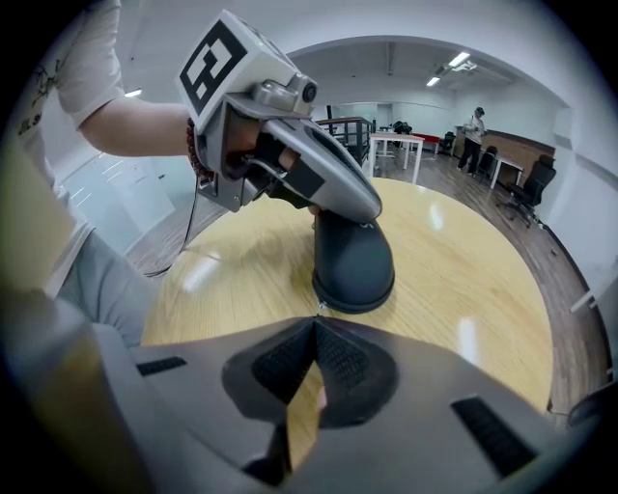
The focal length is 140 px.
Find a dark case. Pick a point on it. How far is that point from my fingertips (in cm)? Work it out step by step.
Where the fingertips would meet: pixel (304, 311), depth ≈ 10.7 cm
Dark case: pixel (354, 265), depth ≈ 11.8 cm
Ahead = object depth − fingertip depth = 11.8 − 10.7 = 1.1 cm
Right of the fingertips ≈ 4.1 cm
Down from the fingertips ≈ -3.4 cm
Straight-line distance = √(ahead² + right² + down²) = √(1.1² + 4.1² + (-3.4)²) = 5.4 cm
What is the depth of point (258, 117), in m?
0.083
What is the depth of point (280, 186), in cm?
14.0
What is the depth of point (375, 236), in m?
0.124
